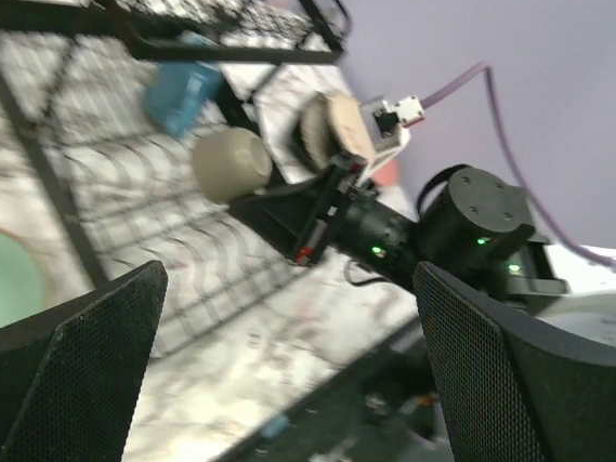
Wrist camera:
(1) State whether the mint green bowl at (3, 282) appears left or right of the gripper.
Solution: Left.
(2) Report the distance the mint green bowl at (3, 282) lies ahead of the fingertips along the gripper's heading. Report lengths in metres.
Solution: Roughly 0.072 meters.
